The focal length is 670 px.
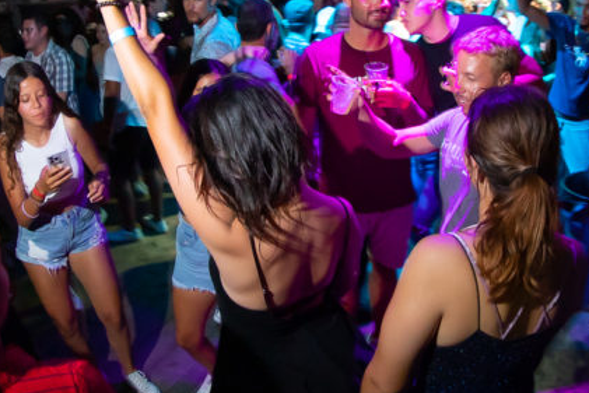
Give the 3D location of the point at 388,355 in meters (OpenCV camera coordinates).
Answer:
(0.23, 0.39, 1.72)

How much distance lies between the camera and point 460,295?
161 centimetres

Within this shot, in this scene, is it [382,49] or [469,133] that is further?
[382,49]

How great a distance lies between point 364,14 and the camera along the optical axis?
3.34m

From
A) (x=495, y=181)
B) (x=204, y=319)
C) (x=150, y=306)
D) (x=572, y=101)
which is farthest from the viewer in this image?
(x=572, y=101)

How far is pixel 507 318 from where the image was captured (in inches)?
65.0

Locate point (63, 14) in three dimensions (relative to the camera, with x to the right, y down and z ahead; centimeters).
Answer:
(-276, -218, 775)

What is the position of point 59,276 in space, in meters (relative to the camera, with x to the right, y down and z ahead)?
(-1.07, 0.36, 3.02)

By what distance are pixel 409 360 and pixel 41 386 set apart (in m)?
0.88

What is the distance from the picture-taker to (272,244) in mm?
1843

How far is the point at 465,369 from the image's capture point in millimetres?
1697

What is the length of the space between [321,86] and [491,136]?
1858 millimetres

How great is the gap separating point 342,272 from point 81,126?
1.71 meters

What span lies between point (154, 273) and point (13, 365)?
3433 mm

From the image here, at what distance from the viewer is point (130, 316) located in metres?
3.99

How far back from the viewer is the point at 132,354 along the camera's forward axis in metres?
3.38

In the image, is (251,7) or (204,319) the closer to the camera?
(204,319)

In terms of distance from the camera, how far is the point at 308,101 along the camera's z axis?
351 centimetres

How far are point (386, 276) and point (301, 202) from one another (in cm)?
177

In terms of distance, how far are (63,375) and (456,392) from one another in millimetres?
951

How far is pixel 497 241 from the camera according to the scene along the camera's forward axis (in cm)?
161

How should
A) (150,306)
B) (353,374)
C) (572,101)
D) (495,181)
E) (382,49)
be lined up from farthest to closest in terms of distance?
(572,101) > (150,306) > (382,49) > (353,374) > (495,181)
